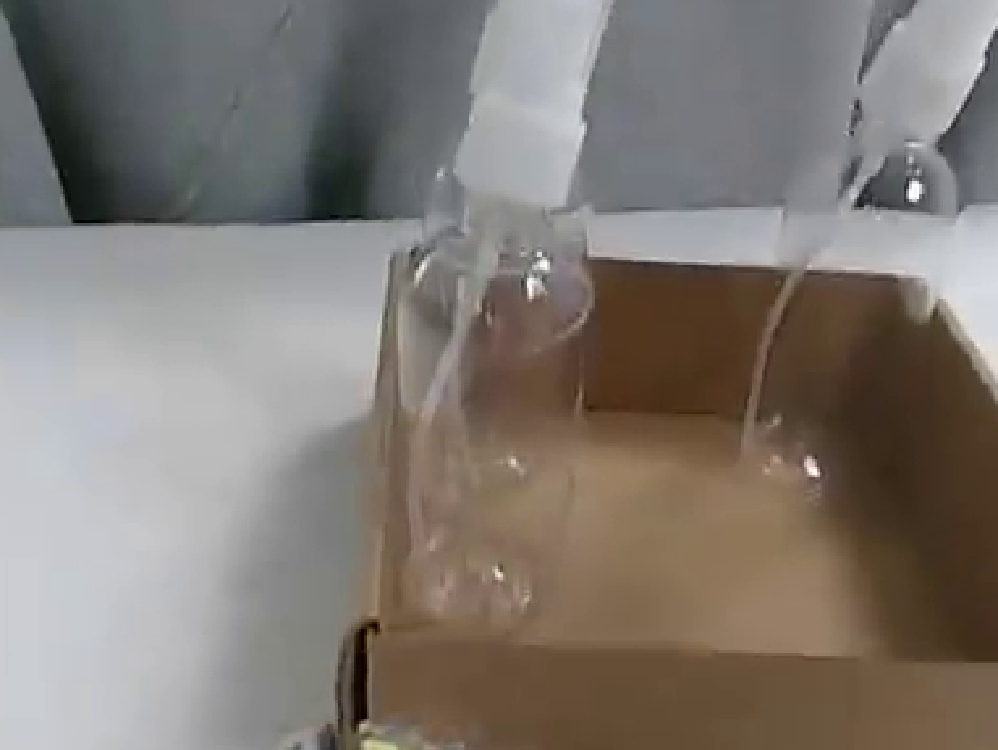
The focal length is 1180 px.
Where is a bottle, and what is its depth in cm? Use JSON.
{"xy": [493, 310], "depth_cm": 27.6}
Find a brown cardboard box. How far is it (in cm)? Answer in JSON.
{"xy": [960, 706], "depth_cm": 25.7}
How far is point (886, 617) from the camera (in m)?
0.346
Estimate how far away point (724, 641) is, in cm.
34.0
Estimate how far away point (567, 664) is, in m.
0.249
